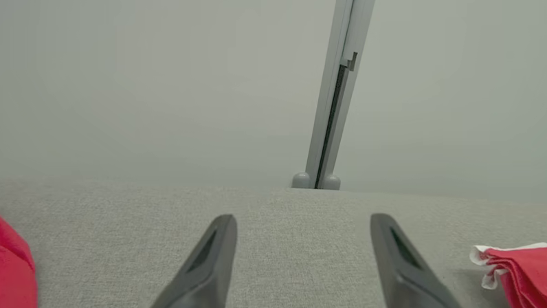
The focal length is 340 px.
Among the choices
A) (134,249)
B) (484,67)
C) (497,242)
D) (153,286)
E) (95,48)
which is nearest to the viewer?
(153,286)

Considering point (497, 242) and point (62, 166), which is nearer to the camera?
point (497, 242)

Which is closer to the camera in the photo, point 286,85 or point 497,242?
point 497,242

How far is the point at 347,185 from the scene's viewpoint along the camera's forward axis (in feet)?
2.518

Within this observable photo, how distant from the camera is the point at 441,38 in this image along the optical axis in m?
0.652

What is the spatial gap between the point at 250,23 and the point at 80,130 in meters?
0.362

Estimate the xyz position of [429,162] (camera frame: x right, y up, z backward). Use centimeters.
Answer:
(36.4, -1.8, -76.0)

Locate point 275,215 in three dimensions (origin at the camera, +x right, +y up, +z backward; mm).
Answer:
(3, -62, -340)

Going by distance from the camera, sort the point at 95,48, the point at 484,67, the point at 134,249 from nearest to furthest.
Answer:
the point at 134,249, the point at 95,48, the point at 484,67

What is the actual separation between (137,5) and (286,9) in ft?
0.785

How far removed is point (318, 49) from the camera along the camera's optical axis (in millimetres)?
645

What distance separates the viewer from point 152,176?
2.344 ft

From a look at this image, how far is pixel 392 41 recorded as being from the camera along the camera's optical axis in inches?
25.53

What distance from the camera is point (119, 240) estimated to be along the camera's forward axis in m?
0.277

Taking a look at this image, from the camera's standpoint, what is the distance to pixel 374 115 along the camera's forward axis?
704 millimetres

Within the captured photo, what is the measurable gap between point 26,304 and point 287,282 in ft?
0.532

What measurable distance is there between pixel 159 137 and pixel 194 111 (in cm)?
8.5

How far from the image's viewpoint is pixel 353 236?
0.312m

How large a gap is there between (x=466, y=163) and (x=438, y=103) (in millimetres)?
184

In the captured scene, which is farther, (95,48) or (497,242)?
(95,48)

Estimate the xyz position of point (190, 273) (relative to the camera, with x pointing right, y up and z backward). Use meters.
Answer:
(-0.019, -0.028, -0.079)

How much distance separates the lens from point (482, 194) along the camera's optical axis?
2.671 ft

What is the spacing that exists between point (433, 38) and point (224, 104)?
16.51 inches
